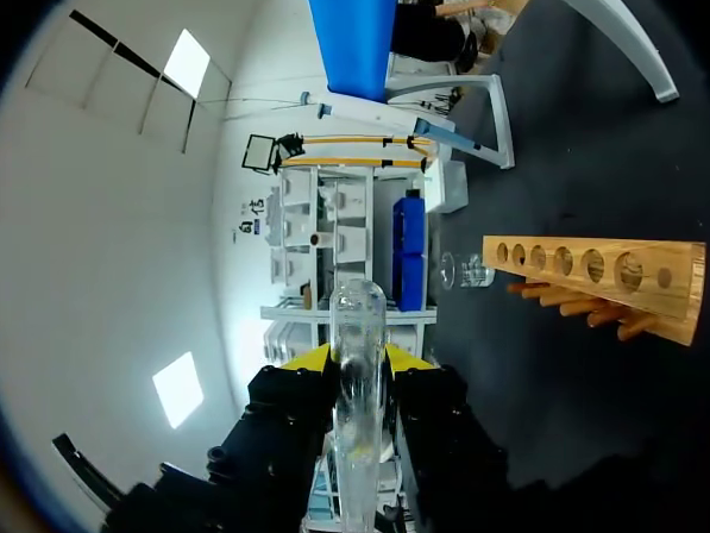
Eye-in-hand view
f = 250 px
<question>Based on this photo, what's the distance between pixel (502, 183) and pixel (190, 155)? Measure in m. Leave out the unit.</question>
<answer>2.557</answer>
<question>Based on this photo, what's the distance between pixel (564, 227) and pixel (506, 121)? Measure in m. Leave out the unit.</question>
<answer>0.192</answer>
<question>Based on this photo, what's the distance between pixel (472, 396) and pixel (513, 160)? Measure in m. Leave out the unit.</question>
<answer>0.442</answer>
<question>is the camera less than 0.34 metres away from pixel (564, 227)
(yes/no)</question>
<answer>yes</answer>
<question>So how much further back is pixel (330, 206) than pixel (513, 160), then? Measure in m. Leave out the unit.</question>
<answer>1.453</answer>
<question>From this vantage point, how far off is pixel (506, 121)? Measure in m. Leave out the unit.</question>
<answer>0.282</answer>
